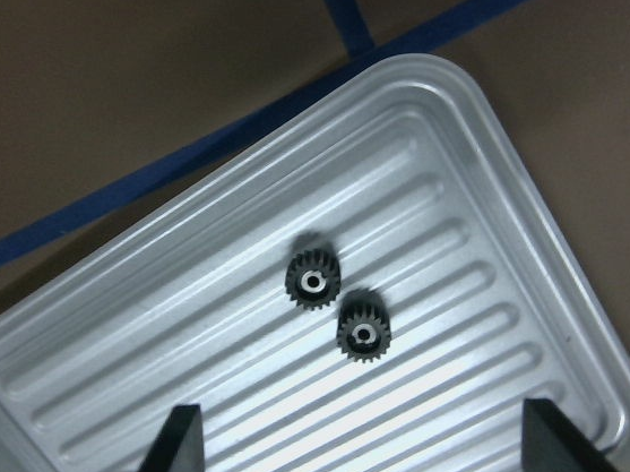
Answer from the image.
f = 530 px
Looking at this photo, what's the depth of the surface at <149, 122>? I need it in centimeters. No need to be exact. Reply in plain English.
Roughly 20 centimeters from the viewpoint.
Which is the closer of the two, the surface at <554, 36> or the surface at <135, 398>? Reply in plain English.
The surface at <554, 36> is nearer.
What's the length of the vector from the surface at <102, 457> to the surface at <554, 36>? I need it in centimeters. No need to be exact. Reply in plain English.
Somewhere around 25 centimeters.
